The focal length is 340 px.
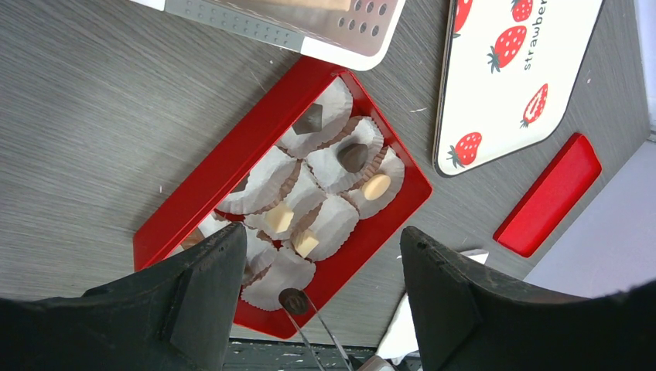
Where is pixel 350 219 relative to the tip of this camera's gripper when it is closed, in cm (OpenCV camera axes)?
(3.0, 2.1, 25.2)

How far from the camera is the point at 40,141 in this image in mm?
238

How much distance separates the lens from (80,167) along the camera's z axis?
0.258 m

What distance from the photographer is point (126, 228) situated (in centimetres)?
29.9

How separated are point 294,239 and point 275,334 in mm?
110

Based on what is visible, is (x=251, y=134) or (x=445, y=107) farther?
(x=445, y=107)

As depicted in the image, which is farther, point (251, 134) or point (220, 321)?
point (251, 134)

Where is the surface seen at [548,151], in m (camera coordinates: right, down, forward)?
(0.393, -0.064, 0.588)

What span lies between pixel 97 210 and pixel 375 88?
0.930 ft

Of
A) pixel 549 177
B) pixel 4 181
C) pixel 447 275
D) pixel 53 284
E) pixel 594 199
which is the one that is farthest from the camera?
pixel 594 199

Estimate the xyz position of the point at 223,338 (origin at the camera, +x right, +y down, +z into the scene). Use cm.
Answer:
(-3.6, 5.3, 11.7)

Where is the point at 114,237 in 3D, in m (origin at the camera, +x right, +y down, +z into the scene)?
(-0.192, 0.045, 0.298)

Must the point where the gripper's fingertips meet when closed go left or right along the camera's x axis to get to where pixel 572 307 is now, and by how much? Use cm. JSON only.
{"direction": "right", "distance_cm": 3.5}

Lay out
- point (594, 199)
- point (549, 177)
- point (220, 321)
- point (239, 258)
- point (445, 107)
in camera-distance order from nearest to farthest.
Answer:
point (220, 321) < point (239, 258) < point (445, 107) < point (549, 177) < point (594, 199)

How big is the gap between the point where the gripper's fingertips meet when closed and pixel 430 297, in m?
0.059

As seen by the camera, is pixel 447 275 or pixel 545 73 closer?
pixel 447 275

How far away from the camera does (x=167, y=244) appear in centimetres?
26.5

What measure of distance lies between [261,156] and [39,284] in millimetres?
230

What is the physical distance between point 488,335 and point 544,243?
34.89 inches

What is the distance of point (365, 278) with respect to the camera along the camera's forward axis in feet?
1.680

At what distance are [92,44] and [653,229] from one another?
1027 millimetres

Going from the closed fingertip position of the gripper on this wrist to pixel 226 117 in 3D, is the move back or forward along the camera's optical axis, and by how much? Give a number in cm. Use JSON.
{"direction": "forward", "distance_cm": 14.3}

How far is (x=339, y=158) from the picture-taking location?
35.4cm

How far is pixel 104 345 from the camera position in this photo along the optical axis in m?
0.055

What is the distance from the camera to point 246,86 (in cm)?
28.7

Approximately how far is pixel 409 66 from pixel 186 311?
34.0cm

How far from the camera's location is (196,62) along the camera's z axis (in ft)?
0.854
